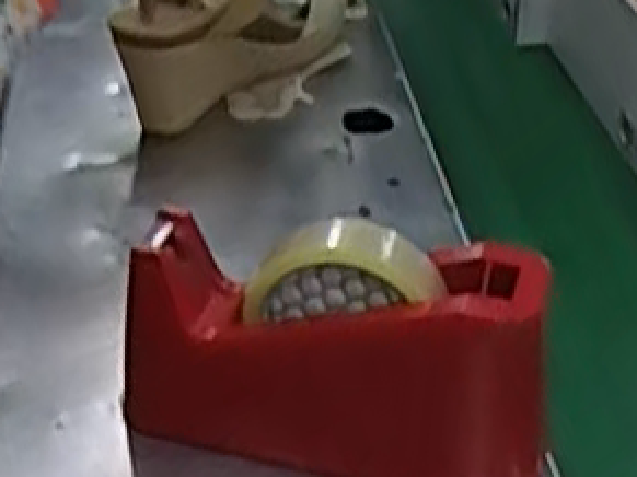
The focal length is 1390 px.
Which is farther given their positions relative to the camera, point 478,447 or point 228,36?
point 228,36

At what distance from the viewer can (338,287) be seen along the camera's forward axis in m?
0.640

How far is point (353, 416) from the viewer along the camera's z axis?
644 mm

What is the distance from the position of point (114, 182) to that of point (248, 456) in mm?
308

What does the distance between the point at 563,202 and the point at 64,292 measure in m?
0.330

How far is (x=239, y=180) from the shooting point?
0.965m

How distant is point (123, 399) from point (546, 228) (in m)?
0.313

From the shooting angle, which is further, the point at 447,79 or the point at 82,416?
the point at 447,79

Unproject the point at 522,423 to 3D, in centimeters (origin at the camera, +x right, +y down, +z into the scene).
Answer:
(9.8, 8.8, 65.8)

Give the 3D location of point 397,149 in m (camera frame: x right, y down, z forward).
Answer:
(0.055, -0.061, 0.972)

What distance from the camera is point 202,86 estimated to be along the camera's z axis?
0.985 metres

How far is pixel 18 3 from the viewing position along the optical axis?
2.746ft

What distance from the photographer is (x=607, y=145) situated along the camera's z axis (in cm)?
98.0

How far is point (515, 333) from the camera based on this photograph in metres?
0.628

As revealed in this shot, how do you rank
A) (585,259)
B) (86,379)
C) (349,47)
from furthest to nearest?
1. (349,47)
2. (585,259)
3. (86,379)

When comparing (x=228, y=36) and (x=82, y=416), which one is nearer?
(x=82, y=416)

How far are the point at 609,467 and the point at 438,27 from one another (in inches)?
23.59

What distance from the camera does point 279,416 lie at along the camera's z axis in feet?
2.166

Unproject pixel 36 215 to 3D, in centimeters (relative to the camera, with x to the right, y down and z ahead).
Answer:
(-18.6, -1.5, 92.3)

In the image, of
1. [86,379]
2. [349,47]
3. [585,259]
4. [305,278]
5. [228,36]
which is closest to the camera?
[305,278]

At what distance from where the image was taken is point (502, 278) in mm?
636

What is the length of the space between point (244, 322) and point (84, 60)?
36.7cm

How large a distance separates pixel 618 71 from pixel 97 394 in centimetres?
45.0
